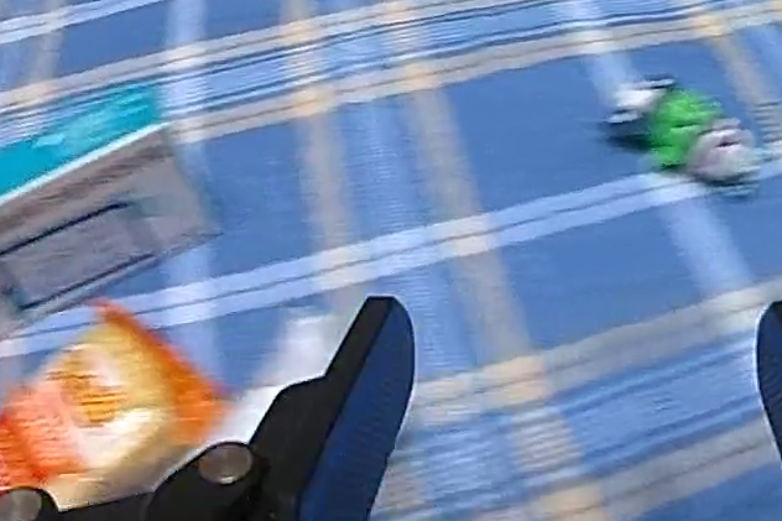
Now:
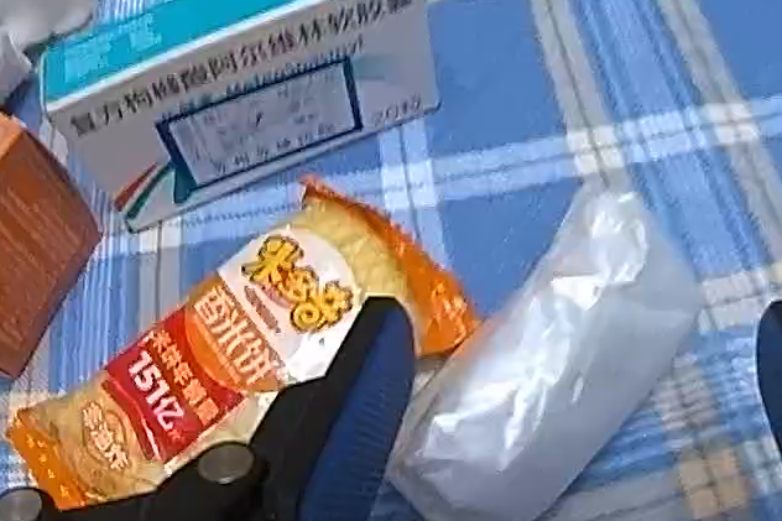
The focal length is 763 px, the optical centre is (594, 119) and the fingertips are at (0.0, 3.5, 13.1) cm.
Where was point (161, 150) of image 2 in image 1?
out of view
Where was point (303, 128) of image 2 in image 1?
[104, 256]
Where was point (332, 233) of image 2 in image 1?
[114, 347]
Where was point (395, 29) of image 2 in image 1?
[158, 176]
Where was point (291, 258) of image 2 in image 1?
[83, 367]
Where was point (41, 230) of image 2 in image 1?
out of view
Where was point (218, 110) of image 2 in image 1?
[32, 247]
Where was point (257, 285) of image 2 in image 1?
[60, 389]
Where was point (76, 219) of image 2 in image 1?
out of view
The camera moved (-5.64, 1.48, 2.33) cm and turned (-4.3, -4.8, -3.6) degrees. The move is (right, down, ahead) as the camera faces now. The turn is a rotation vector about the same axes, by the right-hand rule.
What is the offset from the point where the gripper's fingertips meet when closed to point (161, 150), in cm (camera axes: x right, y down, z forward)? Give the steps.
Match in image 1: out of view, so can't triangulate
Estimated depth ≈ 15.2 cm
Right of the camera ≈ -9.8 cm
Down from the camera ≈ 0.7 cm
Offset = (right, down, depth) - fingertips = (-9.8, 0.7, 15.2) - (0.0, 3.5, 13.1) = (-9.8, -2.8, 2.1) cm
If I closed now, would that point be between the fingertips? no
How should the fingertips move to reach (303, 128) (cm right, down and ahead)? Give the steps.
Match in image 1: (104, 256)
Lens distortion: too large to triangulate
Estimated depth ≈ 17.2 cm
Right of the camera ≈ -6.9 cm
Down from the camera ≈ 0.2 cm
Offset = (right, down, depth) - fingertips = (-6.9, 0.2, 17.2) - (0.0, 3.5, 13.1) = (-6.9, -3.3, 4.1) cm
If I closed now, would that point be between the fingertips? no
